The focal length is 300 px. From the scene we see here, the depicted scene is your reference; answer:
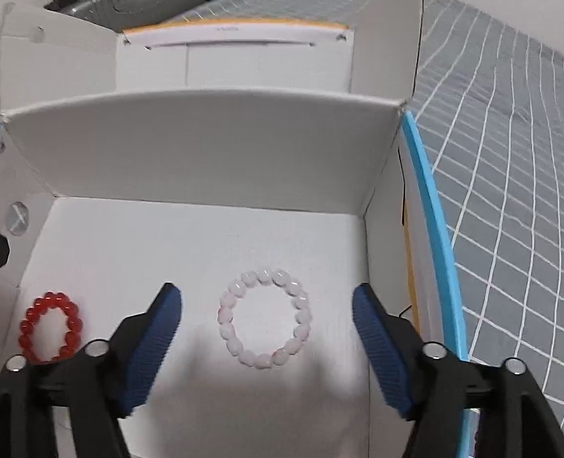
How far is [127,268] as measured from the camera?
0.768ft

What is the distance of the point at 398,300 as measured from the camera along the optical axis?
0.162m

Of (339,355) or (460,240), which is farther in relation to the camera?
(460,240)

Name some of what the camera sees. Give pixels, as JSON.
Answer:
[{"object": "grey checked cover", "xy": [533, 198]}, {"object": "pale pink bead bracelet", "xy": [265, 318]}]

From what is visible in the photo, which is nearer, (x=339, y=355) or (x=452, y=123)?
(x=339, y=355)

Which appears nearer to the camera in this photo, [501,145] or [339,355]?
[339,355]

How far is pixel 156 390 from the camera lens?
18.4cm

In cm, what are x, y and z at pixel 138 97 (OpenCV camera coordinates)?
(-9.5, -8.7, 17.1)

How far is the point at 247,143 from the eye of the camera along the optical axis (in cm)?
20.5

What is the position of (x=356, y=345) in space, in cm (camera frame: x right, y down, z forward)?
(5.5, 8.6, 20.7)

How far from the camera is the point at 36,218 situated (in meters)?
0.239

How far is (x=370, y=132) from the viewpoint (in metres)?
0.186

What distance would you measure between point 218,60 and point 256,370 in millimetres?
373

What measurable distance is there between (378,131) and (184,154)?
14.1 centimetres

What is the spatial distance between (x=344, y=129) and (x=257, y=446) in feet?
0.727

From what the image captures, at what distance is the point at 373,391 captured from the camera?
0.183 m

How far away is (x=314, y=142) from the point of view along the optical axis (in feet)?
0.655

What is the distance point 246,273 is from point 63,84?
0.298 meters
